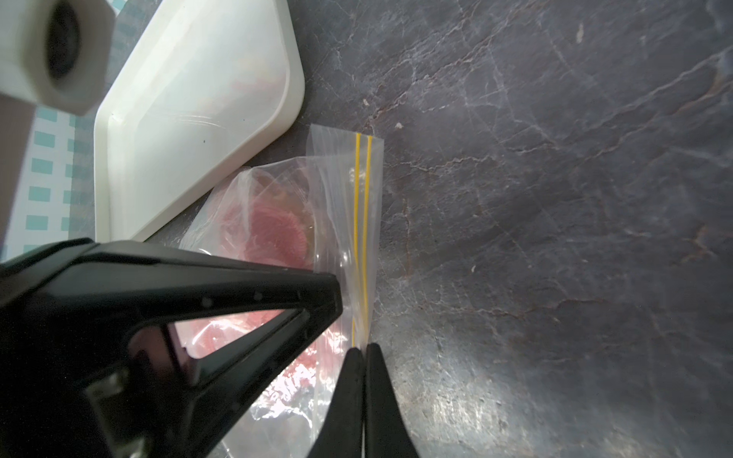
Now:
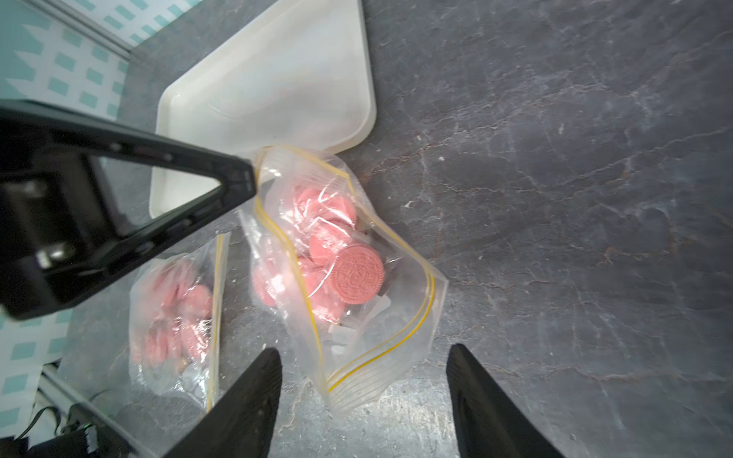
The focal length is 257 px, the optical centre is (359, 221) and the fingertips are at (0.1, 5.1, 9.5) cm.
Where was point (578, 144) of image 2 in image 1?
[615, 52]
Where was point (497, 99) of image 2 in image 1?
[468, 14]
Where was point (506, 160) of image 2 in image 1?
[494, 107]
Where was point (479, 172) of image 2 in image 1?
[455, 134]
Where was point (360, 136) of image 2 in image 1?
[284, 118]
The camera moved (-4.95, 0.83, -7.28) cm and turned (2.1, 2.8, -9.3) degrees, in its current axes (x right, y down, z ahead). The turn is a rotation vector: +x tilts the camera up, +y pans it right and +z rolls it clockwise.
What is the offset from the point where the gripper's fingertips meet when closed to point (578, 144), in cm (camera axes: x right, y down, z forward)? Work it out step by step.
Match in image 1: (615, 52)
Lens distortion: small
Corrected for the turn = (615, 52) rotated by (-2.1, -2.8, 9.3) degrees = (608, 112)
Disparity in y = 112 - 144 = -32 px
Pixels from centre = 112 - 221 = -109 px
Depth = (focal length * move down - pixels from centre * move ahead) / disparity = (257 * 0.83 - (-109) * (-7.28)) / (-32) = (213.31 - 793.52) / (-32) = -580.21 / (-32) = 18.1 cm
Right of the camera: about 15.4 cm
Down from the camera: about -5.1 cm
From the fingertips = (right, down, depth) - fingertips = (15.4, -5.1, 18.1) - (0.1, 5.1, 9.5) = (15.3, -10.2, 8.6) cm
Between the fingers? no
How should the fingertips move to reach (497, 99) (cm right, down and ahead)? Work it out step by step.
Match in image 1: (468, 14)
Lens distortion: small
Corrected for the turn = (468, 14) rotated by (-2.1, -2.8, 9.3) degrees = (480, 51)
Disparity in y = 51 - 99 = -48 px
Pixels from centre = 51 - 221 = -170 px
Depth = (focal length * move down - pixels from centre * move ahead) / disparity = (257 * 0.83 - (-170) * (-7.28)) / (-48) = (213.31 - 1237.6) / (-48) = -1024.29 / (-48) = 21.3 cm
Right of the camera: about 11.4 cm
Down from the camera: about -9.5 cm
From the fingertips = (right, down, depth) - fingertips = (11.4, -9.5, 21.3) - (0.1, 5.1, 9.5) = (11.3, -14.6, 11.8) cm
Between the fingers? no
